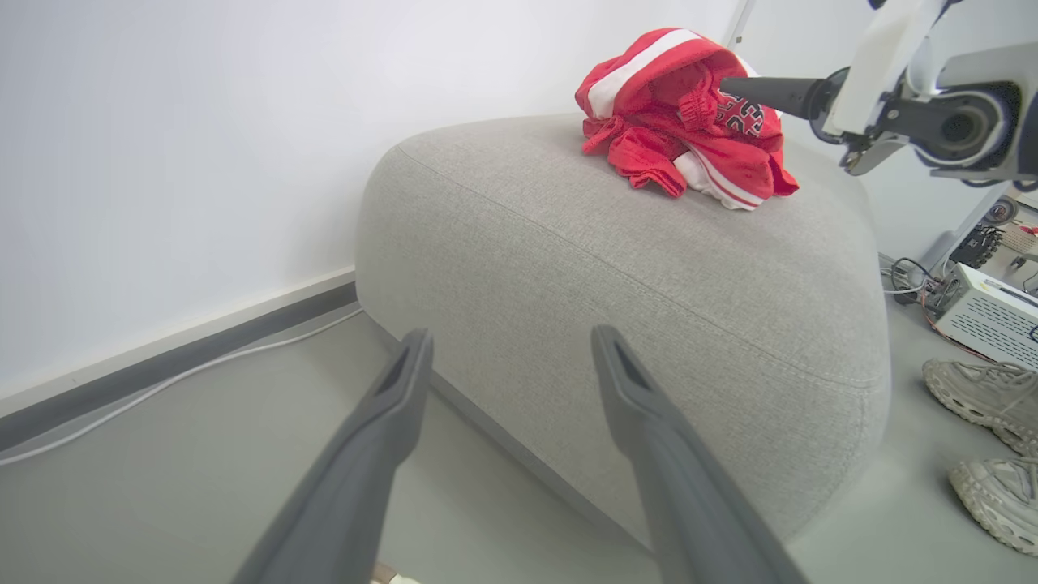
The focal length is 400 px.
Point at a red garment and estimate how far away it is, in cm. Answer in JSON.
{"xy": [686, 136], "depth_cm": 38.9}
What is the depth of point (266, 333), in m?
0.61
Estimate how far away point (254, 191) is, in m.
0.51
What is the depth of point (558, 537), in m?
0.48
